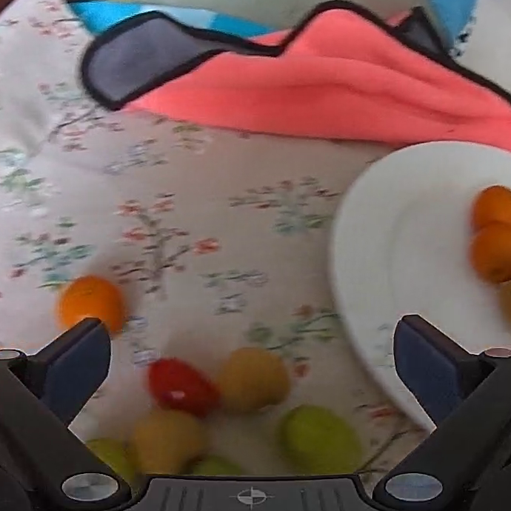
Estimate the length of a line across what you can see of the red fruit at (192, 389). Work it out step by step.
Physical size ≈ 3.0 cm
Edges: (147, 376), (219, 397)
Size in pixels = √((219 − 147)² + (397 − 376)²) = 75 px
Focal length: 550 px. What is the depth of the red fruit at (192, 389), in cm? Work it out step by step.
Distance from the camera = focal length × physical size / size in pixels = 550 × 3.0 / 75 = 22.0 cm
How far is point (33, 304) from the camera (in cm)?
23.6
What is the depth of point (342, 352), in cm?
24.1
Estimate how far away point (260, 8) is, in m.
0.420
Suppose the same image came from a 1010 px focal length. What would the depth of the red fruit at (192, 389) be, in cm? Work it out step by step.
Distance from the camera = focal length × physical size / size in pixels = 1010 × 3.0 / 75 = 40.4 cm
